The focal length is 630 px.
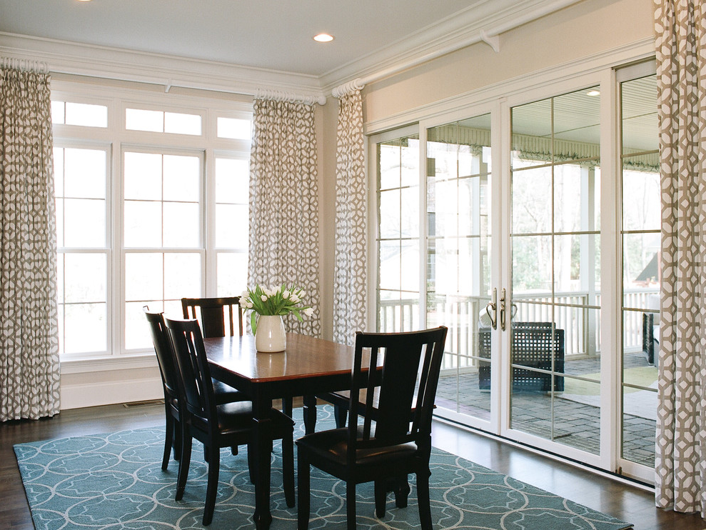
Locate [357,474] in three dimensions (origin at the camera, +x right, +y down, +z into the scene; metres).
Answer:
(0.02, 0.84, 2.51)

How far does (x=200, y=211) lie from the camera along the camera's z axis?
570 cm

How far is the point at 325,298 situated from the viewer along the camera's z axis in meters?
6.11

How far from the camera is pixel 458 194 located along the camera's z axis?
14.9 feet

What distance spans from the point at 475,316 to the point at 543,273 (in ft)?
2.28

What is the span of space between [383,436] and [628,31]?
8.08 feet

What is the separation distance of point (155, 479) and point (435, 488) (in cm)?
152

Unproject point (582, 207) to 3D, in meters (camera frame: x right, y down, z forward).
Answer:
(1.33, -0.33, 3.64)

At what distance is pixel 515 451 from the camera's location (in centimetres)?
394

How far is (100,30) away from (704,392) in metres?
4.58

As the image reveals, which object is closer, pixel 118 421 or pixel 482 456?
pixel 482 456

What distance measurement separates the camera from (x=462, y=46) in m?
4.35

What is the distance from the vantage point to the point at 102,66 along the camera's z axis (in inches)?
202

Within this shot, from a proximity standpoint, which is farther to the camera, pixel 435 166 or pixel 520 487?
pixel 435 166

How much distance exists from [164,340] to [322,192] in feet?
10.6

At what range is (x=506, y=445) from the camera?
4071mm

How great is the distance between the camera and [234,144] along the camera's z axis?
576cm

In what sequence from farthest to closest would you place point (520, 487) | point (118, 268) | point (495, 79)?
point (118, 268) > point (495, 79) > point (520, 487)

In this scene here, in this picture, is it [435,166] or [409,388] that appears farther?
[435,166]

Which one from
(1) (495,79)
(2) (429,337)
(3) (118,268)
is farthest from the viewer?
(3) (118,268)

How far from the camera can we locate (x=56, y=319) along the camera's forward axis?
16.0ft

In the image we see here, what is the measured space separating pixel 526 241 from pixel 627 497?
1.60 m

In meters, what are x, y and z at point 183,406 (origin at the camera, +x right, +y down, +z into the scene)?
(-0.84, 0.70, 3.11)
